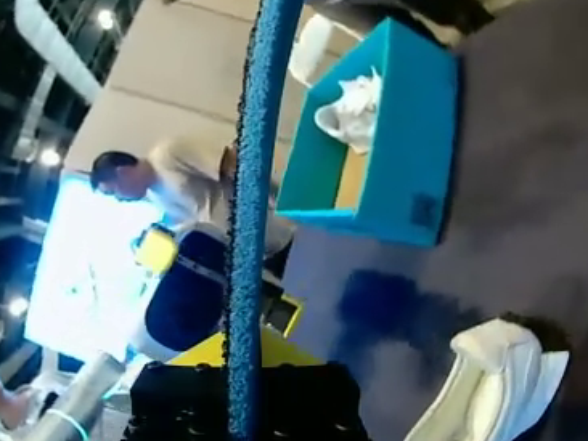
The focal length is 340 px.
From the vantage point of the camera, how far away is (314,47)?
5.616 feet

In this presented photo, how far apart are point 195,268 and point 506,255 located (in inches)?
13.00

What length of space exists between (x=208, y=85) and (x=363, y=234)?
1.912 meters

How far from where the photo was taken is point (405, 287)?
18.95 inches

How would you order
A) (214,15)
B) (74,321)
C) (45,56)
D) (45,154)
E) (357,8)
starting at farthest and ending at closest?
1. (45,154)
2. (45,56)
3. (214,15)
4. (74,321)
5. (357,8)

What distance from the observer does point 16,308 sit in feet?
15.131

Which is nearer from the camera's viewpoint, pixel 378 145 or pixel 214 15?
pixel 378 145

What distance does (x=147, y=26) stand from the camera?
6.368 feet

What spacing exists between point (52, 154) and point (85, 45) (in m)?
2.179

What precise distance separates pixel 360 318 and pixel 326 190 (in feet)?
1.069

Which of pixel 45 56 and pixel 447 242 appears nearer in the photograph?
pixel 447 242

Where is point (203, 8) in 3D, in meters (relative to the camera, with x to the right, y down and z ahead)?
(-0.619, -1.558, 2.065)

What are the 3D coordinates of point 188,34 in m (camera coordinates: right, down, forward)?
(-0.708, -1.320, 2.046)

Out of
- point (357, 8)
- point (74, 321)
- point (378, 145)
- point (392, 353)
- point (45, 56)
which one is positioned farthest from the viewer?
point (45, 56)

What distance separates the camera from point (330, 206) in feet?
2.586

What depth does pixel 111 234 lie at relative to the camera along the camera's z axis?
1672 millimetres

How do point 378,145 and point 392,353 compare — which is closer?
point 378,145

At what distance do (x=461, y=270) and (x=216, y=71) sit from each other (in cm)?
217.8

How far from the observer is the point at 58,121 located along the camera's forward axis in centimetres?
503.7

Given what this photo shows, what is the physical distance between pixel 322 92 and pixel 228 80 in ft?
5.515

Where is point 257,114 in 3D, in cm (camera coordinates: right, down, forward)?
(-0.7, -2.2, 6.6)

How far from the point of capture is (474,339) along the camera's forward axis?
0.222 metres

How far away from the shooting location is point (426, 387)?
37.0 centimetres
